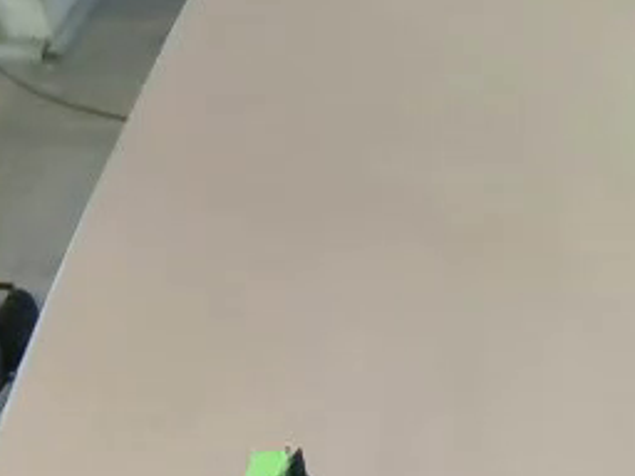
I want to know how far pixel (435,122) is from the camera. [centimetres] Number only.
72.9
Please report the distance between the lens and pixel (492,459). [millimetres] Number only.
541
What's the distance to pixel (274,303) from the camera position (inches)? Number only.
25.0
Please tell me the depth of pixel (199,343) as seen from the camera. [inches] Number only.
24.4
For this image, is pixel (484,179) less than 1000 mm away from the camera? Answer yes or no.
yes
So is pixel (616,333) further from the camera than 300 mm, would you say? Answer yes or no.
yes
